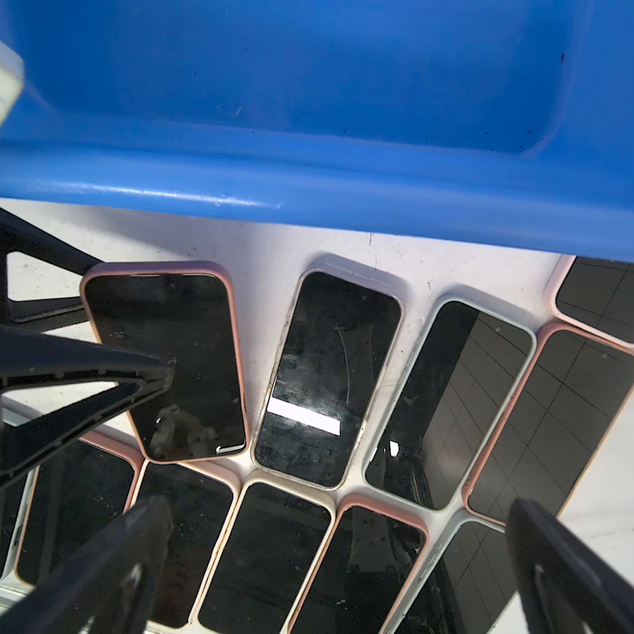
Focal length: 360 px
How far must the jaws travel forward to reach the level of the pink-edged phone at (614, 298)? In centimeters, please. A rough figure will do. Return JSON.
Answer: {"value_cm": 15}
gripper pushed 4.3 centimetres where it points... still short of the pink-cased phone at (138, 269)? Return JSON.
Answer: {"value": true}
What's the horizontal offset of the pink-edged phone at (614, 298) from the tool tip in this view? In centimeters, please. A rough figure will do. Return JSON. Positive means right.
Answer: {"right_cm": 18}
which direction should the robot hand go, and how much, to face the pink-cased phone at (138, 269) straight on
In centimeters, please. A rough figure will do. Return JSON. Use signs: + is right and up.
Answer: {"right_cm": -10, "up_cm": 3}
